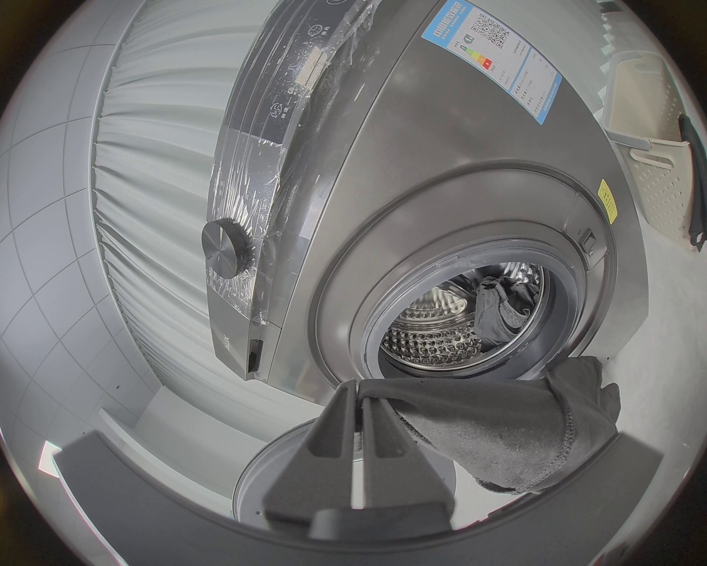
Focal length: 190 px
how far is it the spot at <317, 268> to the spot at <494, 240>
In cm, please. 16.2
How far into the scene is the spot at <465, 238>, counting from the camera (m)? 0.151
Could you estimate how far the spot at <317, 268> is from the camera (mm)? 174
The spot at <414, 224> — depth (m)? 0.149
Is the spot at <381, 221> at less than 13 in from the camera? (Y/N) Y
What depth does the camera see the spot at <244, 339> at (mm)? 242
